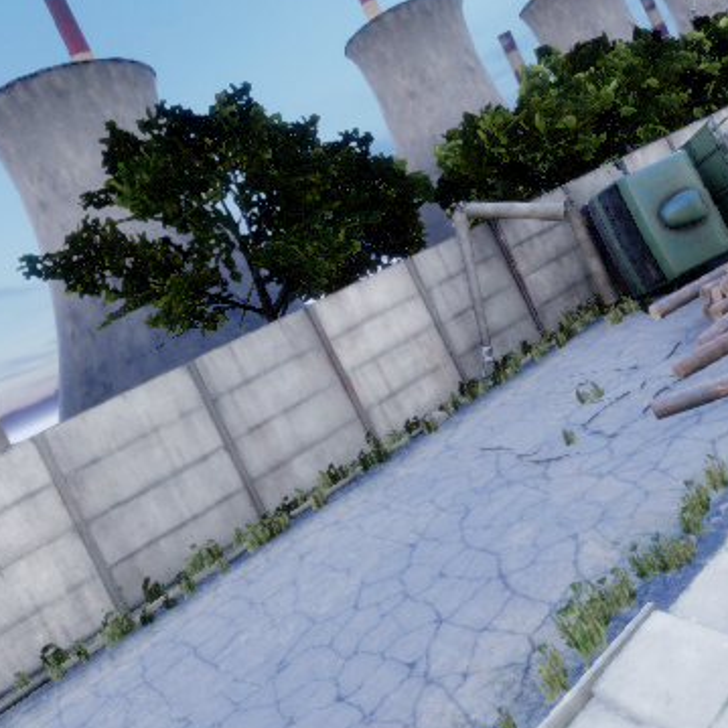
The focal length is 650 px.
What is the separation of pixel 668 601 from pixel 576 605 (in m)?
0.87

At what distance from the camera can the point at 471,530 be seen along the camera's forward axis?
9.44m

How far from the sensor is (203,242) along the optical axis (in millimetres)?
20088

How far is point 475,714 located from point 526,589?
64.5 inches

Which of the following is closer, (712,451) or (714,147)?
(712,451)

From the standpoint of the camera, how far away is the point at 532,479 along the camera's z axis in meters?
9.93

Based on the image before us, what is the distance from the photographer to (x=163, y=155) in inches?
668

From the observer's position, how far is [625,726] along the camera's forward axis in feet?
16.8

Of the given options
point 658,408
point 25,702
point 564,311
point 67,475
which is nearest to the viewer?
point 658,408

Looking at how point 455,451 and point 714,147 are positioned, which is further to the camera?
point 714,147

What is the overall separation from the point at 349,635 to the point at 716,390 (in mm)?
5936

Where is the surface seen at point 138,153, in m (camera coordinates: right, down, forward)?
(-5.93, -5.72, 17.47)

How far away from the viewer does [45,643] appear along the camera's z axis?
13047mm

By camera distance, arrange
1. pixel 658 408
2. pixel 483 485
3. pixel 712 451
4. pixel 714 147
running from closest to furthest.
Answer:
pixel 712 451 < pixel 658 408 < pixel 483 485 < pixel 714 147

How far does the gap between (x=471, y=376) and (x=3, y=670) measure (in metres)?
10.8

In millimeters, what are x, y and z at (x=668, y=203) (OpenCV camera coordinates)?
(7287, -3820, 14361)

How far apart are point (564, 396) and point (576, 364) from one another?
6.43 feet

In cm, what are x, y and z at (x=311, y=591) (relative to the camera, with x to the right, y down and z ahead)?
(-68, 321, 1032)

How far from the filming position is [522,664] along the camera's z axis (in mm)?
6383

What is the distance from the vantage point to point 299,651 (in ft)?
29.0

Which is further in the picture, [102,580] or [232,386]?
[232,386]

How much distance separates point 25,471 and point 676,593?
1125cm

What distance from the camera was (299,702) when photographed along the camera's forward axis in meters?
7.80
